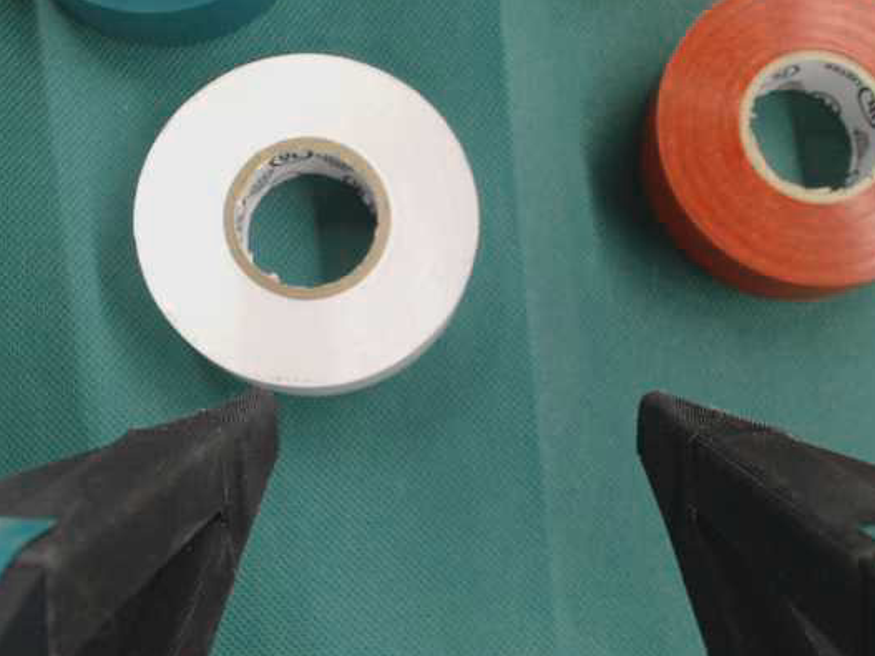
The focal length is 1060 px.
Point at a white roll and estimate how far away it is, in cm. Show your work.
Position in the image: (286, 117)
Edges: (153, 145), (459, 298)
Apparent size = √((459 - 153)² + (298 - 145)²) = 342 px
Real size ≈ 7.5 cm
Depth = focal length × real size / apparent size = 1060 × 7.5 / 342 = 23.2 cm
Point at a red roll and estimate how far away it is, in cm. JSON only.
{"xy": [839, 42], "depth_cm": 24.1}
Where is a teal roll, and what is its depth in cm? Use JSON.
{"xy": [141, 12], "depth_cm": 23.9}
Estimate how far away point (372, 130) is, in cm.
23.5
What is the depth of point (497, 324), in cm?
25.0
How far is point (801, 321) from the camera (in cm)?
25.3
